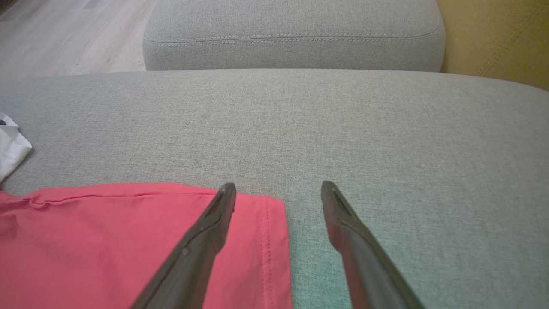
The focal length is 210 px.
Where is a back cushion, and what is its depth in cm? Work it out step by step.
Pixel: (292, 34)
Endpoints: (143, 36), (445, 36)
Span in the image = 445 - 143 = 302 px
Actual span ≈ 51.8 cm
Depth = focal length · actual span / span in the image = 210 · 51.8 / 302 = 36.0 cm
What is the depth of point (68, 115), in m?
0.228
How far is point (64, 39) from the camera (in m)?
1.040
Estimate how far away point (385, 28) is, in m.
0.317
